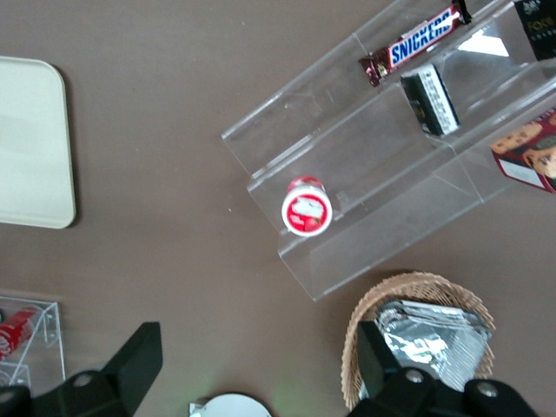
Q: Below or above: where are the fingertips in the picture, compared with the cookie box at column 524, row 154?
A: Below.
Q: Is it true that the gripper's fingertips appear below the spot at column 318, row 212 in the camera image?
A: Yes.
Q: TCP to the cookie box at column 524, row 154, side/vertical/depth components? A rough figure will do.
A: 232mm right, 84mm up, 163mm forward.
